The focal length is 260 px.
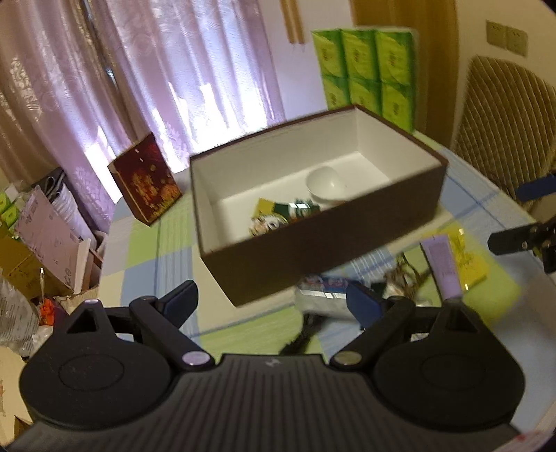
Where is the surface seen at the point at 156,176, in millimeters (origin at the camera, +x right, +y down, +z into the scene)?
(-235, -91, 484)

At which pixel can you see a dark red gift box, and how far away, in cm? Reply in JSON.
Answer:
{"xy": [146, 177], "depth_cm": 46.3}

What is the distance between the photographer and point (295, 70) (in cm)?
105.1

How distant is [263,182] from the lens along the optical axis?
52.2cm

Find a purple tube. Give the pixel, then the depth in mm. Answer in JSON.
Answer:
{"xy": [441, 264], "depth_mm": 286}

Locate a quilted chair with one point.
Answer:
(504, 125)

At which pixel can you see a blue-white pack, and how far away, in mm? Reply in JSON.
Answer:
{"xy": [327, 289], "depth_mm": 289}

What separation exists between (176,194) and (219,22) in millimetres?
1097

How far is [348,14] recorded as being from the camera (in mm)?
526

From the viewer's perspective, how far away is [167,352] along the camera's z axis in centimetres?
6.2

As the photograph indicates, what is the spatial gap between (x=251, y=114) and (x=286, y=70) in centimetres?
39.8

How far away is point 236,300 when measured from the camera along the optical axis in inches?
13.05

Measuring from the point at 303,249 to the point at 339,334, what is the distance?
0.12 meters

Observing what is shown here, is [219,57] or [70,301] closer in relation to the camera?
[70,301]

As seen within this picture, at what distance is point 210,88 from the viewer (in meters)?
1.29

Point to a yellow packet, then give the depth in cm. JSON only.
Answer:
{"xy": [469, 261], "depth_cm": 28.4}

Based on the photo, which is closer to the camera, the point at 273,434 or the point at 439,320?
the point at 273,434

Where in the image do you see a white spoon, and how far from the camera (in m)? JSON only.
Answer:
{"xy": [325, 186], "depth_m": 0.458}

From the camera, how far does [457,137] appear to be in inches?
31.52

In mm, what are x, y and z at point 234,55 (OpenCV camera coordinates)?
(-204, -892, 1188)

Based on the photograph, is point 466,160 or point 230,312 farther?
point 466,160

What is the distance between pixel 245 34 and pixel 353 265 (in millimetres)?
1333

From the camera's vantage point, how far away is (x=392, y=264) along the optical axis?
0.34m
